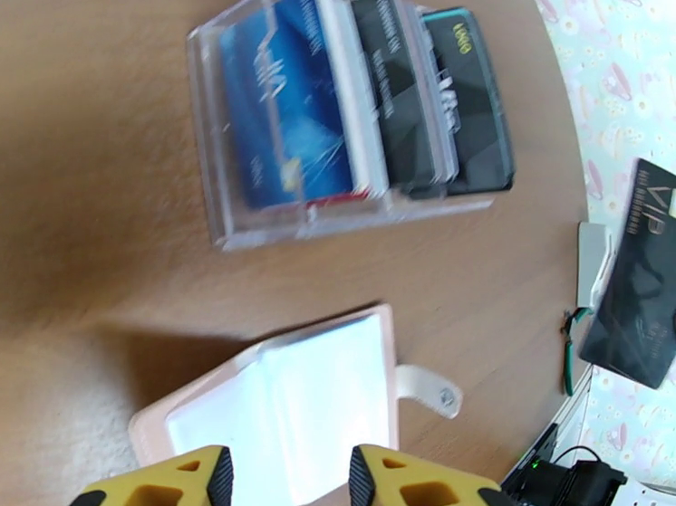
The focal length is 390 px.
Operator: To set a block down between the black VIP credit card seen at (x=473, y=109) and the blue card seen at (x=274, y=53) in the image, which side of the black VIP credit card seen at (x=473, y=109) should it go on, left or right?
Robot: left
Operator: Which way must the camera pan, right or left, for the black VIP credit card seen at (x=473, y=109) to arrive at the middle of the frame?
Robot: right
